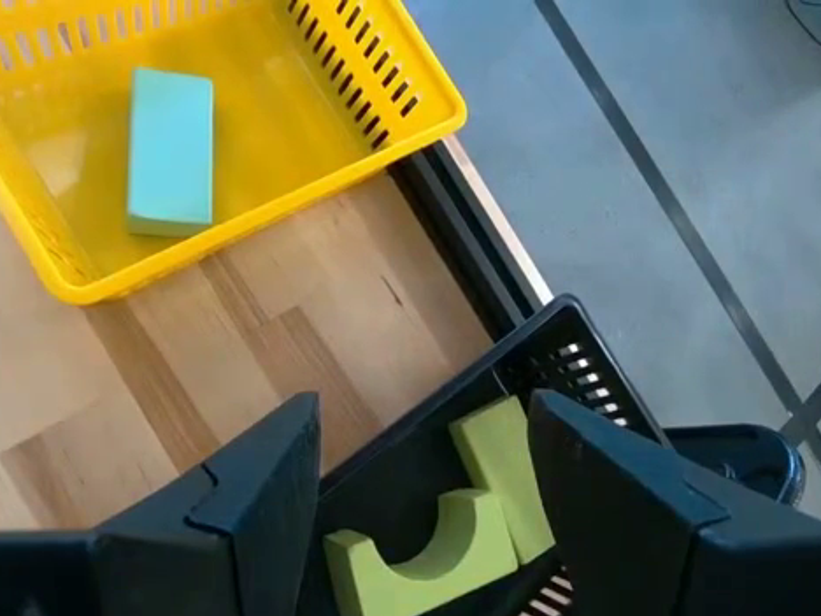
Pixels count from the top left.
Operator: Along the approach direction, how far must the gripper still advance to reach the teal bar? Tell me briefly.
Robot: Roughly 119 millimetres ahead of the tips.
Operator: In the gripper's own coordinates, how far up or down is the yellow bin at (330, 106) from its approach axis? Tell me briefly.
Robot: It's 55 millimetres up in the gripper's frame.
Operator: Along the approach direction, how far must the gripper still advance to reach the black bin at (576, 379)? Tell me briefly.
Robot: Roughly 110 millimetres ahead of the tips.
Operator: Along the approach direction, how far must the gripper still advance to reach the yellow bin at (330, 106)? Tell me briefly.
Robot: Roughly 176 millimetres ahead of the tips.
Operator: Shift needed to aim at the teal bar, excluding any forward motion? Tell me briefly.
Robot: Jog 86 millimetres to the left and 40 millimetres up.
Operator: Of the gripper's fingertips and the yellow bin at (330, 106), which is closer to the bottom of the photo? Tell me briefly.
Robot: The gripper's fingertips are nearer the bottom of the photo than the yellow bin at (330, 106).
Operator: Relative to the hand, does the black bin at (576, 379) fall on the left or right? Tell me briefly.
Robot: I'd say right.
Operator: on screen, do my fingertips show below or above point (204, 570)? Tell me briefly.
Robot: In the image, the fingertips are above point (204, 570).
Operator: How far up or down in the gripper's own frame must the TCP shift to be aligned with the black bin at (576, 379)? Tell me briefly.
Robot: It's 48 millimetres down in the gripper's frame.
